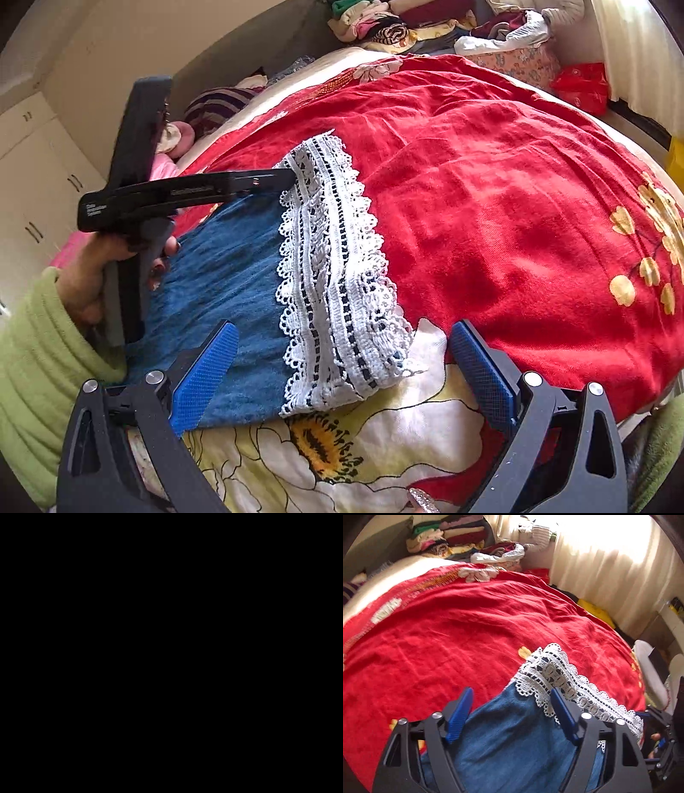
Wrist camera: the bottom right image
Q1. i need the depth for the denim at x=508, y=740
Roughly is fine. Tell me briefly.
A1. Seen from the camera, the denim at x=508, y=740 lies at a depth of 0.09 m.

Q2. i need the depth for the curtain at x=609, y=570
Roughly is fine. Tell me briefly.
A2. Seen from the camera, the curtain at x=609, y=570 lies at a depth of 0.75 m.

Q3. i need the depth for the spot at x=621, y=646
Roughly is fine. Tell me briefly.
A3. Seen from the camera, the spot at x=621, y=646 lies at a depth of 0.22 m.

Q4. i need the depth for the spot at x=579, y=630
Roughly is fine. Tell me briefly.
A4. Seen from the camera, the spot at x=579, y=630 lies at a depth of 0.21 m.

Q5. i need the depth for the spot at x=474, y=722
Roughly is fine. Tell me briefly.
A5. Seen from the camera, the spot at x=474, y=722 lies at a depth of 0.09 m.

